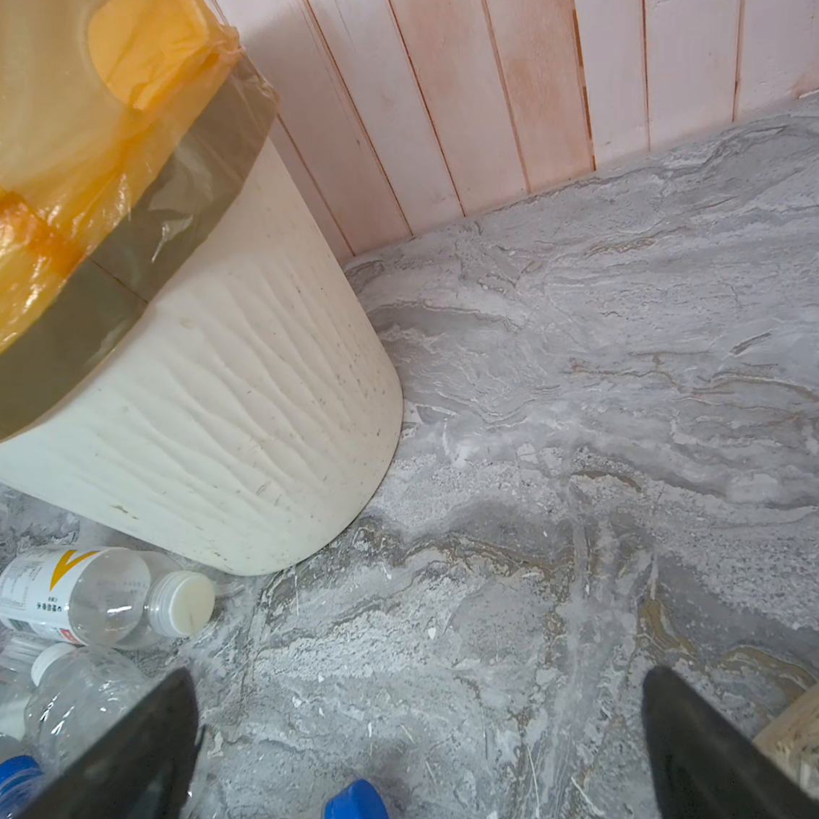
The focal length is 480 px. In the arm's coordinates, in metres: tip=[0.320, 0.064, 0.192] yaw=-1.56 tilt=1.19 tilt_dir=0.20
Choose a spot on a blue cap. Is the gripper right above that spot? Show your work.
Blue cap: at (357, 816)
Where the gripper would land: (577, 772)
Gap right in the picture ≈ -0.094 m
Gap up in the picture ≈ -0.014 m
Picture right, in the arm's axes = (cos(yaw), sin(yaw)) = (cos(-1.56), sin(-1.56)) = (0.011, -1.000)
Picture up, in the arm's axes = (-sin(yaw), cos(yaw)) = (1.000, 0.011)
Move = gap right × picture right + gap up × picture up = -0.094 × (0.011, -1.000) + (-0.014) × (1.000, 0.011) = (-0.015, 0.094) m
Target = tip + move = (0.320, 0.064) + (-0.015, 0.094) = (0.305, 0.158) m
Distance to move = √((-0.015)² + 0.094²) = 0.095 m
Lined up (within 0.02 m)? 0.095 ≥ 0.02, so no
